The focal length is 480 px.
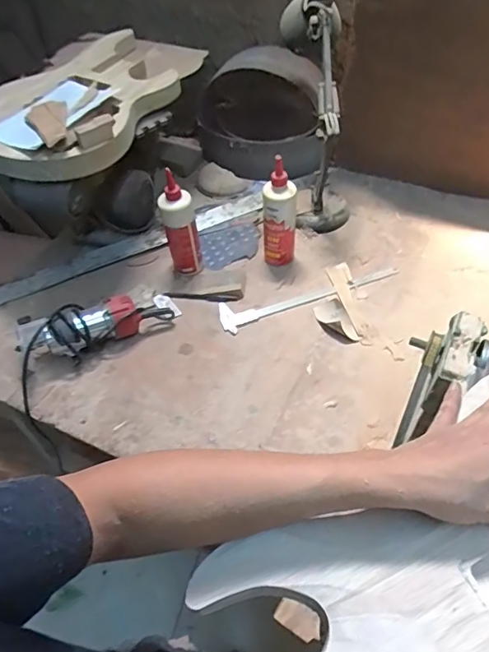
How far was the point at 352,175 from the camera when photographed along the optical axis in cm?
123.2

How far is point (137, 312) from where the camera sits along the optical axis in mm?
890

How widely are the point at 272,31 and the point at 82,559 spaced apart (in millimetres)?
1234

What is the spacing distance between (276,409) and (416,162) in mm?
710

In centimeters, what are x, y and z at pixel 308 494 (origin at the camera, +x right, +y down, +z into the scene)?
(4.9, 13.0, 36.6)

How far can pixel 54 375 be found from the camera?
879 millimetres

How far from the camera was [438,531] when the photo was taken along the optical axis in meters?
0.40

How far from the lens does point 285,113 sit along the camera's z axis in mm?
1289

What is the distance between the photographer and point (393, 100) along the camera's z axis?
3.450 ft

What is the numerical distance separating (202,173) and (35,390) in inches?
27.01

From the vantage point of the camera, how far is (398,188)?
119.4cm

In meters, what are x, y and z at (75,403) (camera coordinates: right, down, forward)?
(-0.301, 0.138, 0.842)

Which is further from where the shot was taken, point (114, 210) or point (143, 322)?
point (114, 210)

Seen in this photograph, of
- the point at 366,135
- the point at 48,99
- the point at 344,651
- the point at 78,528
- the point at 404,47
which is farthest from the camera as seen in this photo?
the point at 366,135

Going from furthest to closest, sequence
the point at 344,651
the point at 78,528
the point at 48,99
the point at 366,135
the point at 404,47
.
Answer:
the point at 366,135 → the point at 404,47 → the point at 48,99 → the point at 344,651 → the point at 78,528

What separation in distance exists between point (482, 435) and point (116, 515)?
0.30m

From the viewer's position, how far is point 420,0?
87.3 centimetres

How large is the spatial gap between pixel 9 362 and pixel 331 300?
634mm

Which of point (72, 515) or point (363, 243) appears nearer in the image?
point (72, 515)

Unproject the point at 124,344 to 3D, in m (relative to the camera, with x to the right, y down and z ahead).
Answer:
(-0.231, 0.037, 0.914)

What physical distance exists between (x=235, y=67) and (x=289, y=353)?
0.71 meters

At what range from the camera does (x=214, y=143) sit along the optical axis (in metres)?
1.20
